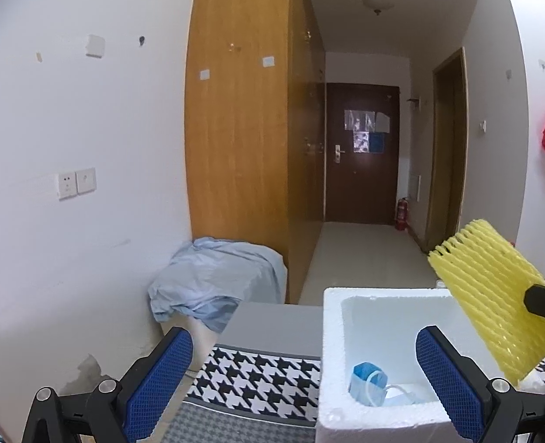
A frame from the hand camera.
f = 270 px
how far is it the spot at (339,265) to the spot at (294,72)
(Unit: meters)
1.744
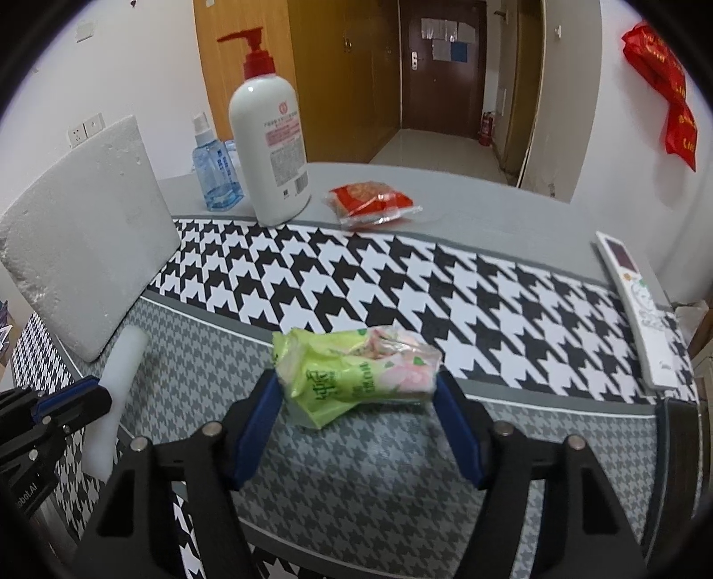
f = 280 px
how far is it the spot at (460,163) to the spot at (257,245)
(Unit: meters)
2.569
